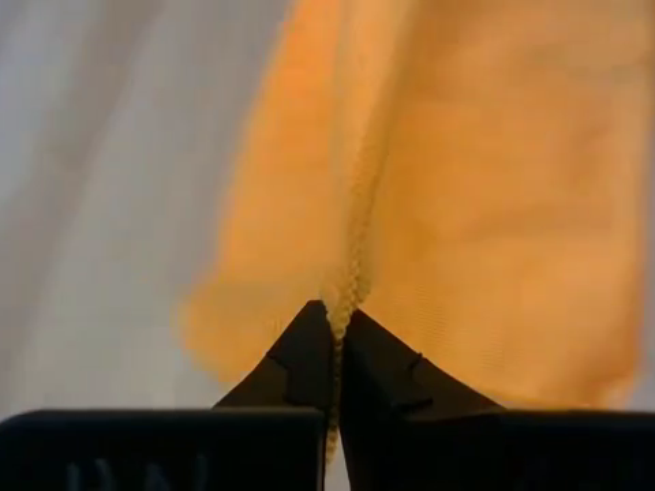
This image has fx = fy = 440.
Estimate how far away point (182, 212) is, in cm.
26.0
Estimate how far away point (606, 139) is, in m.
0.232
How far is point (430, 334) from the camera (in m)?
0.226
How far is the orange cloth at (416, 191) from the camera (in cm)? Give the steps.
Real span ≈ 21.8 cm
Opposite edges: (233, 180), (645, 206)
Span in pixels = √((645 - 233)² + (206 - 180)²) = 413 px
Depth = focal length × real span / span in pixels = 440 × 21.8 / 413 = 23.2 cm
